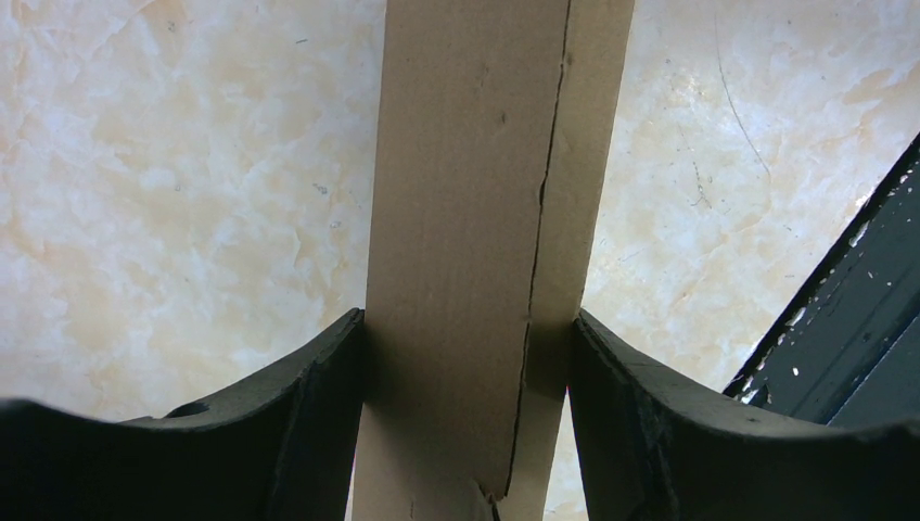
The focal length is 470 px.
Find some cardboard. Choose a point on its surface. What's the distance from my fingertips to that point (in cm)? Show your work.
Where the fingertips would meet: pixel (467, 321), depth ≈ 14.9 cm
Cardboard: pixel (502, 70), depth ≈ 10.1 cm
Forward = object depth - fingertip depth = 10.1 - 14.9 = -4.8 cm
Right of the fingertips ≈ 0.8 cm
Down from the fingertips ≈ -6.0 cm
Total distance = sqrt(forward^2 + right^2 + down^2) = sqrt((-4.8)^2 + 0.8^2 + (-6.0)^2) = 7.7 cm
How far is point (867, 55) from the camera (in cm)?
27.6
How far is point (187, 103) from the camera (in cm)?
30.1
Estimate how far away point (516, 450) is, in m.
0.107
